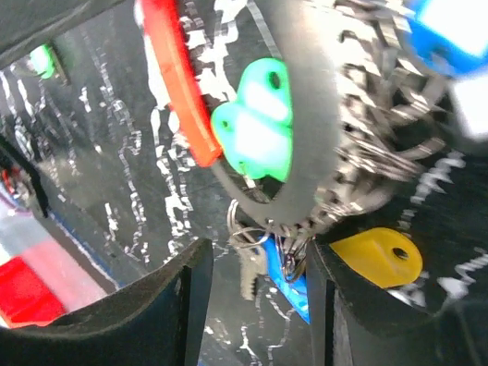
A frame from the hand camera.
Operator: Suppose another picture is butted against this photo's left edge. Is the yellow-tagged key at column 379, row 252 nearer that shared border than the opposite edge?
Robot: No
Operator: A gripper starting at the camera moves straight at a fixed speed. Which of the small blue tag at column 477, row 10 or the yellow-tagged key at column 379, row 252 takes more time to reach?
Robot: The yellow-tagged key
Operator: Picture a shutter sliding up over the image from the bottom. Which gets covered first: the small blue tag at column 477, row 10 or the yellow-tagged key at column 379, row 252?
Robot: The yellow-tagged key
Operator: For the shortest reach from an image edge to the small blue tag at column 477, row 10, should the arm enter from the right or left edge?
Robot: Right
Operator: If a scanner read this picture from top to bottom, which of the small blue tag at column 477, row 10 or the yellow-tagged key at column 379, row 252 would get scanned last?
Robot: The yellow-tagged key
